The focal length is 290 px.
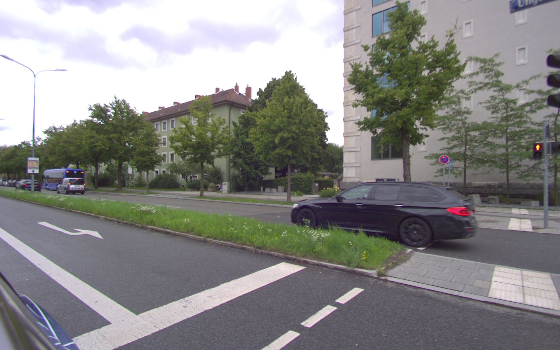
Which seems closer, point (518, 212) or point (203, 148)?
point (518, 212)

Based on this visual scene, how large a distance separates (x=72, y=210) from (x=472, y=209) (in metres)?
15.4

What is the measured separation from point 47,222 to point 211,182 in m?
31.3

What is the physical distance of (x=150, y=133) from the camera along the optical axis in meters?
33.2

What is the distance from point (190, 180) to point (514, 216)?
46.2 metres

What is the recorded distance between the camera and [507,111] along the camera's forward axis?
1894 cm

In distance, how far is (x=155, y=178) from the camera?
55.4 meters

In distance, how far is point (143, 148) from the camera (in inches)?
1304

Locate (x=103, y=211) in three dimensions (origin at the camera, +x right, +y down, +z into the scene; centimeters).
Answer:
(-667, 140, 1130)

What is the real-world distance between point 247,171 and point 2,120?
40.7 metres

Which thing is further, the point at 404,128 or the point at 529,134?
the point at 529,134

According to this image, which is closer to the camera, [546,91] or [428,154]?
[546,91]

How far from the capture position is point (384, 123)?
16618 millimetres

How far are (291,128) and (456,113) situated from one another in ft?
38.1

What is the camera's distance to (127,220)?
32.2ft

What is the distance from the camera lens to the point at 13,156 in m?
73.3

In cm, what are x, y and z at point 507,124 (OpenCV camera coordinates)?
(1349, -281, 1690)

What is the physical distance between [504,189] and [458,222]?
19.2m

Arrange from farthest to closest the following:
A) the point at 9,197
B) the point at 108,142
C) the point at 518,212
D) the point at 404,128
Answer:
the point at 108,142 → the point at 9,197 → the point at 404,128 → the point at 518,212

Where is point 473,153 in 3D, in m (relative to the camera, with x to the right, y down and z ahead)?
(14.34, -1.45, 21.10)

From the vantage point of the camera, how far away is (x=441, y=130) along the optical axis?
77.1ft

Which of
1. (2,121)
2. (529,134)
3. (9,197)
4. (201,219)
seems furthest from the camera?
(2,121)

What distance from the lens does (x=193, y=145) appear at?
2416 cm
